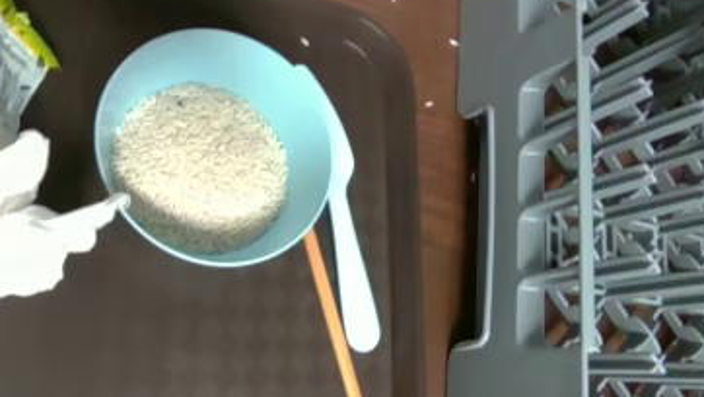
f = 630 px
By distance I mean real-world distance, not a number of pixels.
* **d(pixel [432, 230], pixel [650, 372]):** 14.3 centimetres
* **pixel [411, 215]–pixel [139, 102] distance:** 17.4 centimetres
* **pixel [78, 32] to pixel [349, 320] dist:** 21.6 centimetres
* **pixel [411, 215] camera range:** 39.3 centimetres
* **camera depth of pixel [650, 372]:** 34.1 centimetres
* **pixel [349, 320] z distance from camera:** 35.9 centimetres
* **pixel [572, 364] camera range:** 31.2 centimetres
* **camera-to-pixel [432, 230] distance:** 40.8 centimetres
